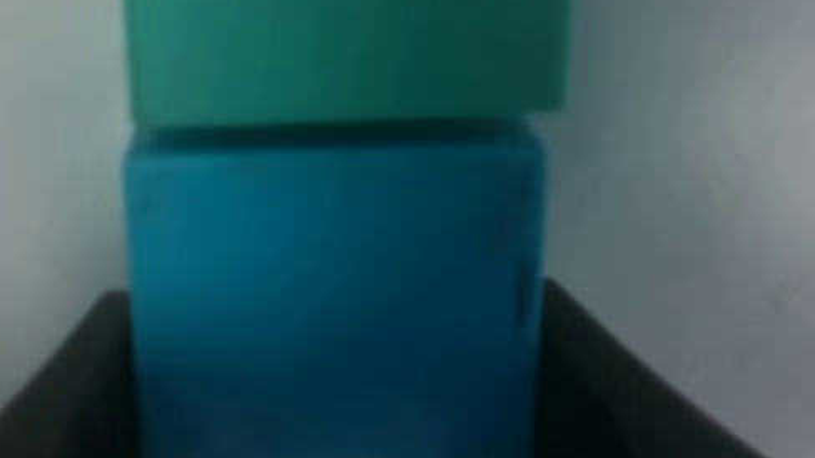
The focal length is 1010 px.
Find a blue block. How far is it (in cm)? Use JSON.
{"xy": [338, 288], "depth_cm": 12.0}
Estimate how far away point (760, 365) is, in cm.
9.4
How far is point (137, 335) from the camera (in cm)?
12.0
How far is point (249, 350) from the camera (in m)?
0.12
